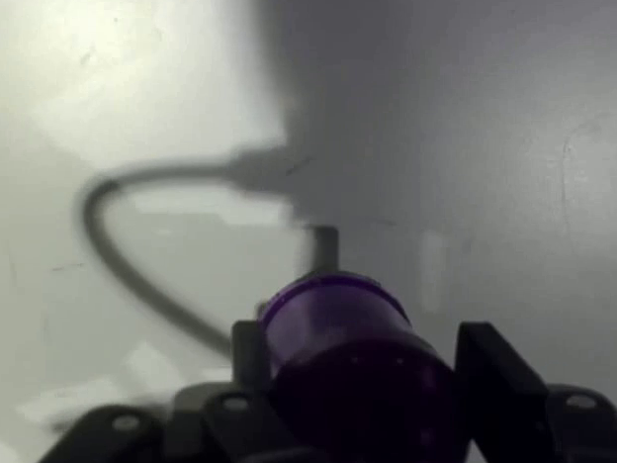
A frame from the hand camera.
The z-distance from the camera to the point at 416,355 is 15.6 centimeters.
The z-distance from the camera to the point at 310,153 is 23.2 centimeters.
Seen from the camera, the point at 298,94 lies at a depth of 22.9 centimeters.
Measured point to point, the point at 310,153 and the point at 416,355 are 9.5 centimeters apart.
From where the picture was taken, the point at 435,37 is about 22.8 centimeters away.
The point at 401,283 lies at roughly 24.3 centimeters from the camera.
Between the point at 401,283 and the point at 123,152, the distance is 10.0 centimeters.
Measured from the camera, the point at 139,282 is 23.7 centimeters away.
